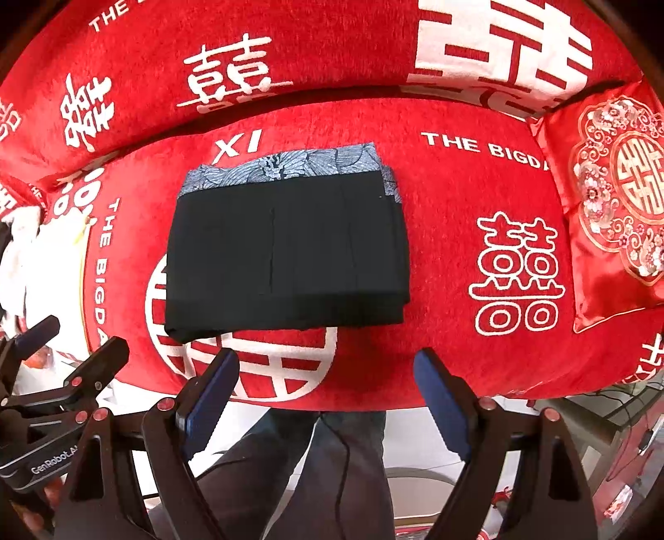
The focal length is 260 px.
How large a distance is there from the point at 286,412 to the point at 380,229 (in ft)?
1.684

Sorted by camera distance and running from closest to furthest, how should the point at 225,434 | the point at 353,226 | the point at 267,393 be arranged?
the point at 353,226
the point at 267,393
the point at 225,434

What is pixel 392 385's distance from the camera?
1.020 feet

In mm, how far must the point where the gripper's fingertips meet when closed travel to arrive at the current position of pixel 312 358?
195

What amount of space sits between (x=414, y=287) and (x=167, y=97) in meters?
0.503

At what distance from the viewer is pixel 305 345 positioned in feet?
1.028

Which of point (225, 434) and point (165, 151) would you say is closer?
point (165, 151)

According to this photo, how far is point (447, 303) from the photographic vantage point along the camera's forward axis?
29.7cm

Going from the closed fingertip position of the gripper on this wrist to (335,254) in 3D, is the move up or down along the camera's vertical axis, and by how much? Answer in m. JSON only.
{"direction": "up", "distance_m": 0.064}

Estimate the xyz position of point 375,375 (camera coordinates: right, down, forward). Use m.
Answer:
(0.063, 0.119, 0.310)

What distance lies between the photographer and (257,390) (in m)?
0.342

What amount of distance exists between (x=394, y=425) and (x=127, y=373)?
80.2cm

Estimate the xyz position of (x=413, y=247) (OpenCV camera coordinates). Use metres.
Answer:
(0.110, -0.044, 0.308)

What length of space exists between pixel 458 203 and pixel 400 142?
124 mm

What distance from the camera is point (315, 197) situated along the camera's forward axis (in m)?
0.258

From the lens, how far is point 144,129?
0.334 meters

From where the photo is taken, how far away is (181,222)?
0.874 ft

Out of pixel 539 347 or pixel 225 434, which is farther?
pixel 225 434

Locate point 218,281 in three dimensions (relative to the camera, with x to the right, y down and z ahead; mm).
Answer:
(-116, -2, 257)

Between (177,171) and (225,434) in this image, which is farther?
(225,434)

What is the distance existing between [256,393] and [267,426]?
0.714ft

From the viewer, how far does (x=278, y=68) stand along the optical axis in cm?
28.1

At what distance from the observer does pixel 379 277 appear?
23.8 cm

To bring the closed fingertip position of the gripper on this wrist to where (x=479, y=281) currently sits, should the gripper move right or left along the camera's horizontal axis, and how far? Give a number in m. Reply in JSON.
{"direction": "right", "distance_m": 0.200}

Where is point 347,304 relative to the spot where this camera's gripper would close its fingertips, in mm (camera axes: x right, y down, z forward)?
(19, -16, 110)

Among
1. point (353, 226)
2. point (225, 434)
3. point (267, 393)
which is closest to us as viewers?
point (353, 226)

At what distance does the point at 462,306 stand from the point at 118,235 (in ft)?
1.944
